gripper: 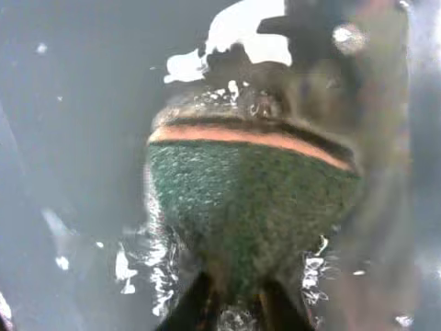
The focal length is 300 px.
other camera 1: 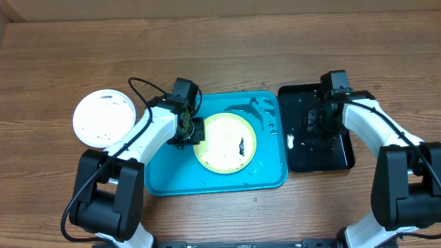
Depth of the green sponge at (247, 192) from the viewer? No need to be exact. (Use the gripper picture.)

8 centimeters

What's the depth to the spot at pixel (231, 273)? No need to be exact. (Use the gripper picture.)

8 centimeters

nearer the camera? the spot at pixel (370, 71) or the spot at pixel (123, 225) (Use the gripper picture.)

the spot at pixel (370, 71)

